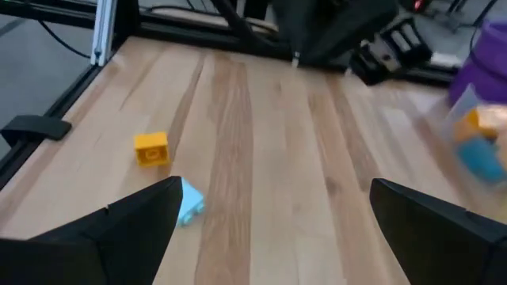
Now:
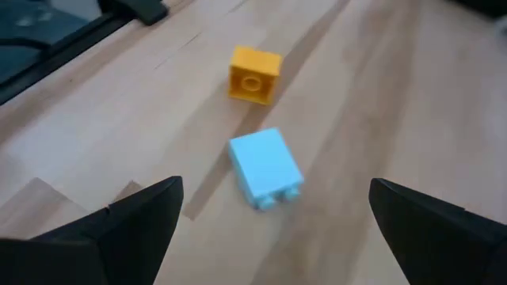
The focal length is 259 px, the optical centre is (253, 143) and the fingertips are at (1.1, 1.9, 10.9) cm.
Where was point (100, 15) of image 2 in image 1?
[10, 148]
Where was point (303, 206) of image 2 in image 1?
[209, 212]
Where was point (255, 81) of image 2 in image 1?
[154, 152]
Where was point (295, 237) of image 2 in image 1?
[212, 232]
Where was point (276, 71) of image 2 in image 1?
[166, 141]
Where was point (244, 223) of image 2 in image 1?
[178, 237]
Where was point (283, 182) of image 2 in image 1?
[194, 202]
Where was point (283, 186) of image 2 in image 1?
[194, 204]
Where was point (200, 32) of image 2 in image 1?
[101, 132]
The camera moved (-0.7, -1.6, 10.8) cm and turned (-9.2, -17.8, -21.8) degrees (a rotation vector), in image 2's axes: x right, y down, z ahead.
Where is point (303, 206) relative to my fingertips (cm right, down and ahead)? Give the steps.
Same point in image 1: (209, 212)
Lens distortion: small
With the camera's turn undone = (209, 212) rotated by (9.2, 17.8, 21.8) degrees = (275, 164)
Parallax in y = 164 - 206 = -42 px
Pixels from centre = 164 - 143 = 21 px
Depth = (focal length * move down - pixels from centre * move ahead) / parallax = (259 * (-1.6) - 21 * 10.8) / (-42) = (-414.4 - 226.8) / (-42) = -641.2 / (-42) = 15.3 cm
Right of the camera = (x - centre x) * depth / focal length = (303 - 253) * 15.3 / 259 = 3.0 cm
Down from the camera = (y - centre y) * depth / focal length = (206 - 143) * 15.3 / 259 = 3.7 cm
Offset = (right, down, depth) - fingertips = (3.0, 3.7, 15.3) - (1.1, 1.9, 10.9) = (1.9, 1.8, 4.4) cm
Between the fingers? no
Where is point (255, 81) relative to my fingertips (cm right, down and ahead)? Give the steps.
Same point in image 1: (154, 152)
Lens distortion: small, but there's too little parallax to triangulate reliably
Depth by eye ≈ 17.4 cm
Right of the camera = (x - centre x) * depth / focal length = (255 - 253) * 17.4 / 259 = 0.1 cm
Down from the camera = (y - centre y) * depth / focal length = (81 - 143) * 17.4 / 259 = -4.2 cm
Offset = (right, down, depth) - fingertips = (0.1, -4.2, 17.4) - (1.1, 1.9, 10.9) = (-1.0, -6.1, 6.5) cm
Between the fingers? no
